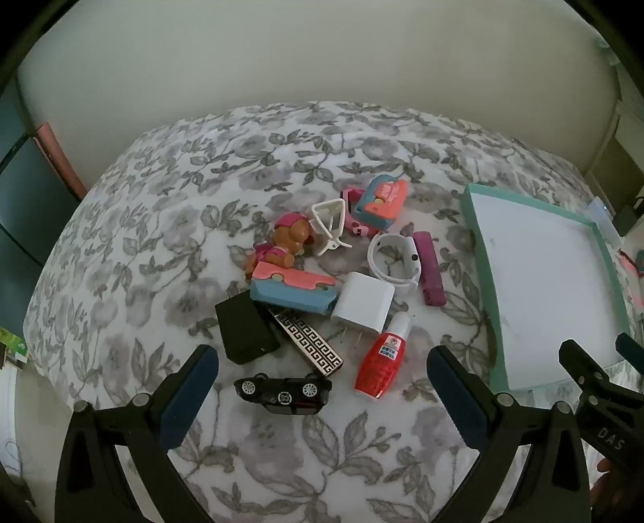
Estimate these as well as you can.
Input: How far into the scene is the point at 211,246, counting from the camera? I need it in millimeters.
Output: 273 mm
Input: Give me the range from the camera to the point at 197,137. I need it in millimeters.
Output: 436 mm
Input: Does the point at 139,387 lie farther from the camera than the point at 133,190?
Output: no
